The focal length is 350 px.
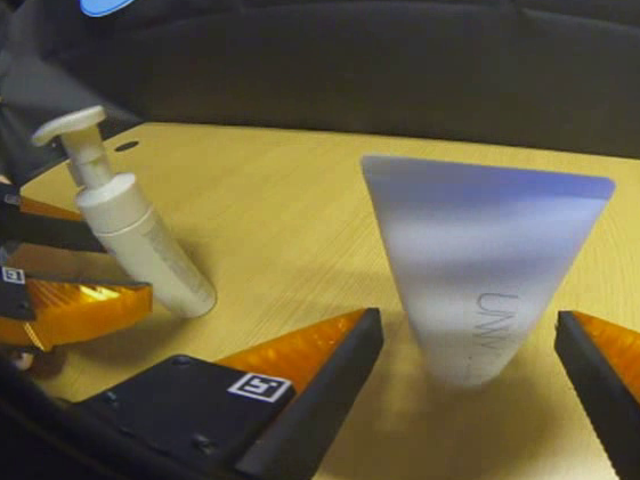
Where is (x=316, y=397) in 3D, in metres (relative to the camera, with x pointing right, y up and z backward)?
(-0.006, -0.051, -0.091)

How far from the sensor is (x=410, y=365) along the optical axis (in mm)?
192

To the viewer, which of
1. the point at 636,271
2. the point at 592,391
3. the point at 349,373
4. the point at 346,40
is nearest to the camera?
the point at 592,391

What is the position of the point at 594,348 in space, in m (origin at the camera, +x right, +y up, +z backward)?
(0.090, -0.049, -0.087)

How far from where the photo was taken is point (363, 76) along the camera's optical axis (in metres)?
0.411

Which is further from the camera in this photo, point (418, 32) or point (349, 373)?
point (418, 32)

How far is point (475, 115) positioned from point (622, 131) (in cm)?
20.5

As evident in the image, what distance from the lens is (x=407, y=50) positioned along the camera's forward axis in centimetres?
34.8

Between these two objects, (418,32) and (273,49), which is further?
(273,49)

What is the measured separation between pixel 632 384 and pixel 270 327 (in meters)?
0.227

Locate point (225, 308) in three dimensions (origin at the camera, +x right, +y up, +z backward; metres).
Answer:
(-0.085, -0.064, -0.274)

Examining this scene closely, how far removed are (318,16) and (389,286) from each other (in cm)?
37.8

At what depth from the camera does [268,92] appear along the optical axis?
51.1 cm

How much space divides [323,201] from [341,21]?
10.06 inches

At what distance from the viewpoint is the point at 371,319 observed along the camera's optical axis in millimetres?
146

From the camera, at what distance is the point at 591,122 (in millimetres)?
305

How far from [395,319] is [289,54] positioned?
1.372 feet

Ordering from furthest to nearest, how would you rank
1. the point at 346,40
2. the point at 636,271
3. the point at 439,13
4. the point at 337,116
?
the point at 337,116 → the point at 346,40 → the point at 439,13 → the point at 636,271

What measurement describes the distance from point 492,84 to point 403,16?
14.9 cm

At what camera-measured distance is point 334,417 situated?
9.8 centimetres

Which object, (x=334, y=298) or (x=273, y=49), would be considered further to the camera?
(x=273, y=49)

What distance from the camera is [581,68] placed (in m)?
0.256

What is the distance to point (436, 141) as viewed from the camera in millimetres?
453
